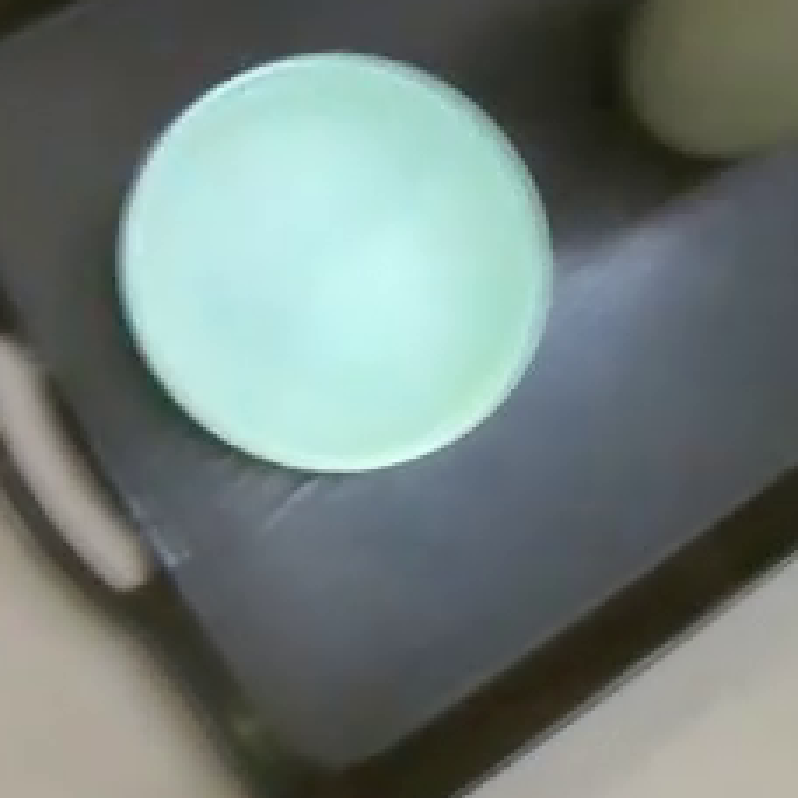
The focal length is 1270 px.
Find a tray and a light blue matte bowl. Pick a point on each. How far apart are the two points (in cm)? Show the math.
Tray: pixel (771, 323), depth ≈ 46.0 cm
Light blue matte bowl: pixel (337, 236), depth ≈ 38.0 cm
Difference across the image ≈ 14.8 cm
Depth difference = 46.0 − 38.0 = 8.0 cm
Total distance = √(difference across the image² + depth difference²) = √(14.8² + 8.0²) = 16.8 cm
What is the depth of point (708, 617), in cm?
43.1
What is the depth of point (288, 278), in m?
0.373
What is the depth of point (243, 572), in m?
0.374
